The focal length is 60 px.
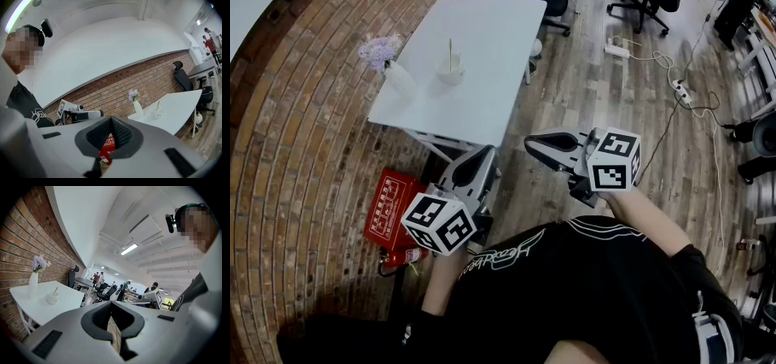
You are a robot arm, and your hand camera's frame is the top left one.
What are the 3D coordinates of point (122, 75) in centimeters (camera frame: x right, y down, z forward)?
(18.6, -21.0, 88.4)

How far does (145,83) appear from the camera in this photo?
32.86 inches

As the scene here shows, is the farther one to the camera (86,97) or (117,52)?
(86,97)

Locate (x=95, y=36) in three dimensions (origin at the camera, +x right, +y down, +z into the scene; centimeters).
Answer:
(-30.6, -107.6, 88.9)

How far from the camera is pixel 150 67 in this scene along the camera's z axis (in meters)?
0.866

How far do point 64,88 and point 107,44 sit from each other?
1.043 meters

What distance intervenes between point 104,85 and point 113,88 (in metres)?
0.152

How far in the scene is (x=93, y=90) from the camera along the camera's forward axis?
2.923 feet

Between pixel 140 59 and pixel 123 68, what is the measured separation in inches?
11.39

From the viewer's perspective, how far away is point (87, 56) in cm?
82.5

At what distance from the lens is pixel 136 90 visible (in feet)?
1.728

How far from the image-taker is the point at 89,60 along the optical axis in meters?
0.810

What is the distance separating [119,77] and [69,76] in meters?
0.812

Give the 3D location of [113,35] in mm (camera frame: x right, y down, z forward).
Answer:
(53, -1052, 860)

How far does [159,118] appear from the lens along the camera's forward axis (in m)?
0.385

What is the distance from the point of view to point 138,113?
1.862 ft

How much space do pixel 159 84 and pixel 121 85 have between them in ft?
2.248

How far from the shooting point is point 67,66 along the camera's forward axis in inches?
32.93

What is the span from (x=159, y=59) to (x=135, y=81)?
2.531 ft
